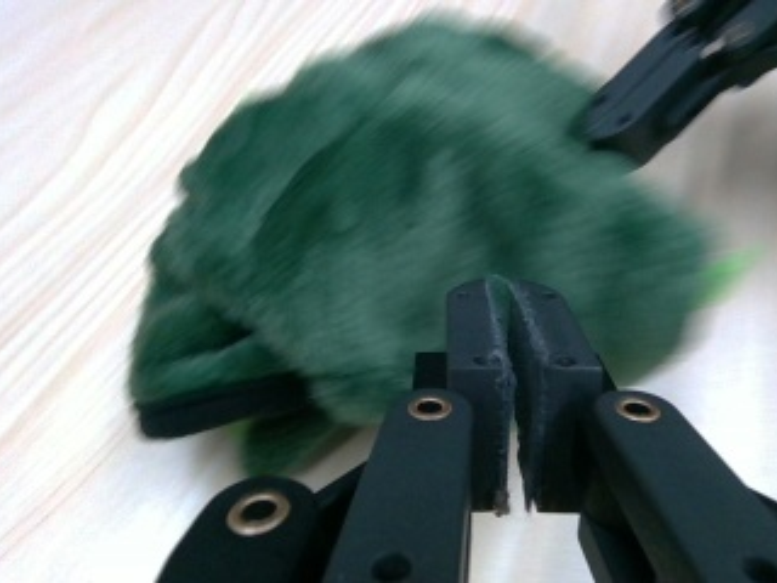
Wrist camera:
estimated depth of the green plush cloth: 13.6 centimetres.
